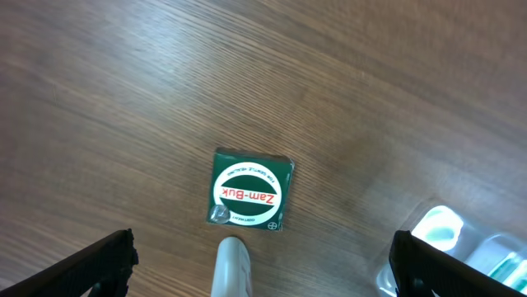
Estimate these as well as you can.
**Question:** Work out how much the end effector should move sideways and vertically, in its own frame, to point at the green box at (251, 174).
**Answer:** 9 mm to the left, 43 mm down

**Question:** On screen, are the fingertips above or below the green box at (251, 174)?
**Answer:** below

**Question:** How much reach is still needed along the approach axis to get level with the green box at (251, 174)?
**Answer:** 118 mm

